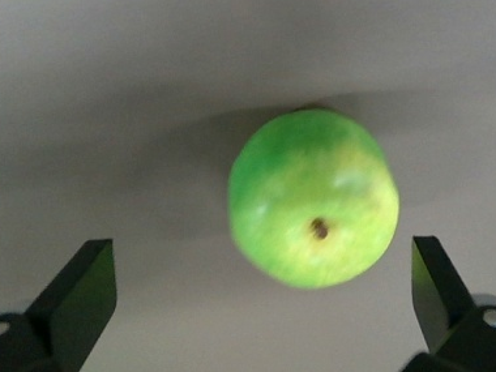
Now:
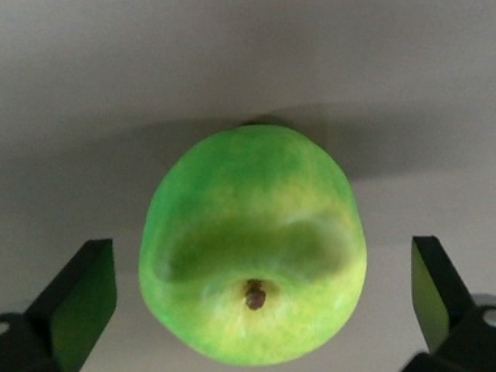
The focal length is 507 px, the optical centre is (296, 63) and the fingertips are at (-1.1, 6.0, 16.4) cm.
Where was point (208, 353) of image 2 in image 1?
[285, 276]
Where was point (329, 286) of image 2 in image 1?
[374, 220]
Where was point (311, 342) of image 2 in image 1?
[361, 264]
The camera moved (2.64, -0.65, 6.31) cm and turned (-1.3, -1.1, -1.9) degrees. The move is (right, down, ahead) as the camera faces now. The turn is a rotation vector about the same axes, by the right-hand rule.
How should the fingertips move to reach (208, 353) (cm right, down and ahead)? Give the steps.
Same point in image 1: (285, 276)
Lens distortion: small
Corrected for the turn = (285, 276) rotated by (1.3, 1.1, 1.9) degrees = (288, 262)
Parallax in y = 262 - 353 = -91 px
Pixels from centre = 262 - 63 = 199 px
Depth = (focal length · move down - pixels from centre · move ahead) / parallax = (507 · (-0.65) - 199 · 6.31) / (-91) = (-329.55 - 1255.69) / (-91) = -1585.24 / (-91) = 17.4 cm
Right of the camera = (x - centre x) · depth / focal length = (208 - 296) · 17.4 / 507 = -3.0 cm
Down from the camera = (y - centre y) · depth / focal length = (353 - 63) · 17.4 / 507 = 10.0 cm
From the fingertips = (right, down, depth) - fingertips = (-3.0, 10.0, 17.4) - (-1.1, 6.0, 16.4) = (-1.9, 4.0, 1.0) cm
Would closing now pinch that exact spot? no
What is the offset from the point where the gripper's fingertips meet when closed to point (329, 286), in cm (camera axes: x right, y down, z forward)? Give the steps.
Same point in image 1: (374, 220)
Lens distortion: small
Corrected for the turn = (374, 220) rotated by (1.3, 1.1, 1.9) degrees = (378, 211)
Parallax in y = 211 - 286 = -75 px
Pixels from centre = 211 - 63 = 148 px
Depth = (focal length · move down - pixels from centre · move ahead) / parallax = (507 · (-0.65) - 148 · 6.31) / (-75) = (-329.55 - 933.88) / (-75) = -1263.43 / (-75) = 16.8 cm
Right of the camera = (x - centre x) · depth / focal length = (329 - 296) · 16.8 / 507 = 1.1 cm
Down from the camera = (y - centre y) · depth / focal length = (286 - 63) · 16.8 / 507 = 7.4 cm
From the fingertips = (right, down, depth) - fingertips = (1.1, 7.4, 16.8) - (-1.1, 6.0, 16.4) = (2.2, 1.4, 0.4) cm
Would closing now pinch that exact spot? maybe
